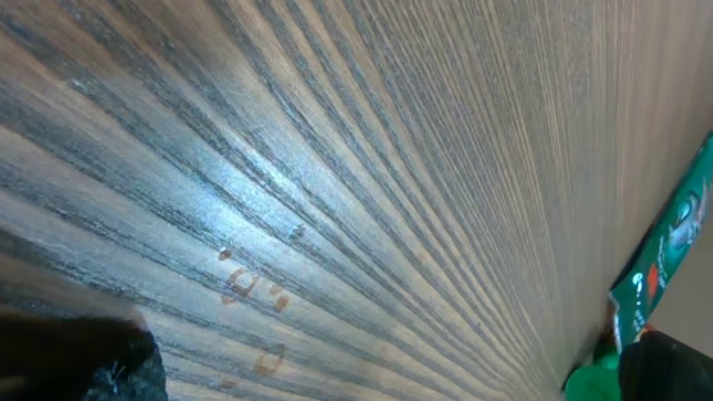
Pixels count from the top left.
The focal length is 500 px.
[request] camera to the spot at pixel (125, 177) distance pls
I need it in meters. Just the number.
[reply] 0.09
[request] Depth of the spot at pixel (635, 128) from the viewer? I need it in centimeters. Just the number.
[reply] 31
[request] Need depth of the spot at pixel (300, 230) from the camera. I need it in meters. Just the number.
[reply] 0.12
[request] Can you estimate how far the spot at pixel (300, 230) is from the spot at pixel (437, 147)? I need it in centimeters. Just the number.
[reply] 5
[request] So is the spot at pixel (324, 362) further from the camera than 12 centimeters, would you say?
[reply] yep
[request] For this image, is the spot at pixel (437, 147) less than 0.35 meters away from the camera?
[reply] yep
